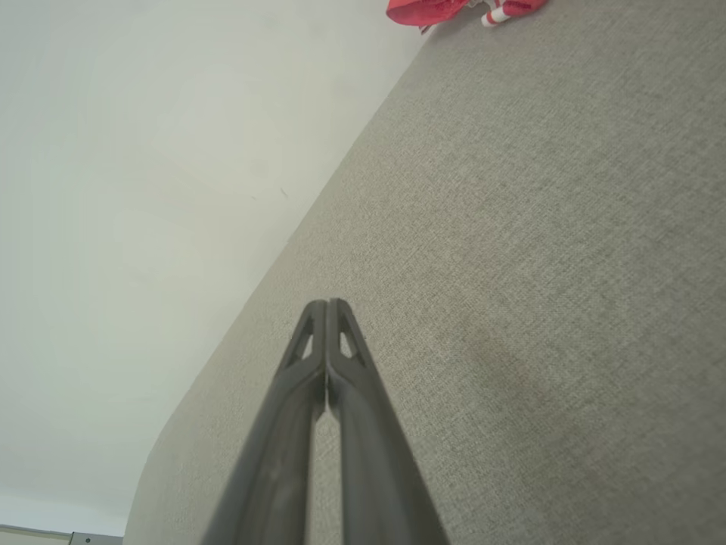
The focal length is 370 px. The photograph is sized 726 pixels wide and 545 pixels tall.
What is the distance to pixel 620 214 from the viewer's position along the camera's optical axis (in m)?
0.147

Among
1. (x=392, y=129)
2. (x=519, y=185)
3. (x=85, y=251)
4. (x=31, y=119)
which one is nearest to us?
(x=519, y=185)

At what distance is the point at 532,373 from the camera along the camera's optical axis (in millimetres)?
143

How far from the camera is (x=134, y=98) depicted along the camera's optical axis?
510 mm

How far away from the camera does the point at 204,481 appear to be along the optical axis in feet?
1.005

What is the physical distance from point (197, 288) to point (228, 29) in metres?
0.397

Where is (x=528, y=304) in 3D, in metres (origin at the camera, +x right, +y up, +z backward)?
(0.068, -0.013, -0.157)

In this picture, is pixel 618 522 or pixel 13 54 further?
pixel 13 54

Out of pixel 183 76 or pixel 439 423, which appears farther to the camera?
pixel 183 76

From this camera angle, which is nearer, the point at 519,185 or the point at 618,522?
the point at 618,522

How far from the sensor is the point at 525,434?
0.135m

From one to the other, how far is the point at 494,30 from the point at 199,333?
2.115 ft

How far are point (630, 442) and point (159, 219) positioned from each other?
0.643 meters

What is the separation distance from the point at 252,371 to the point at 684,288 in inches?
12.43

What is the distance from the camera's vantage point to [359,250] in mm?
301

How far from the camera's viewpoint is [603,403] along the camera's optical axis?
12.3cm

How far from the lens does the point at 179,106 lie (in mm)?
526

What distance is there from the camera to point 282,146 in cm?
57.6

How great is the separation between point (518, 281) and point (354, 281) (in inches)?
5.46

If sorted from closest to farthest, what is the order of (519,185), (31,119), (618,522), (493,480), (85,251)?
(618,522) → (493,480) → (519,185) → (31,119) → (85,251)

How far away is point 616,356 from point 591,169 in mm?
83

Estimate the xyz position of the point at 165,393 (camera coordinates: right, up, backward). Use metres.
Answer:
(-0.417, -0.254, -0.740)

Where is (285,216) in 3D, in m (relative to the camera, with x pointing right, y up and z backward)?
(-0.131, 0.095, -0.625)
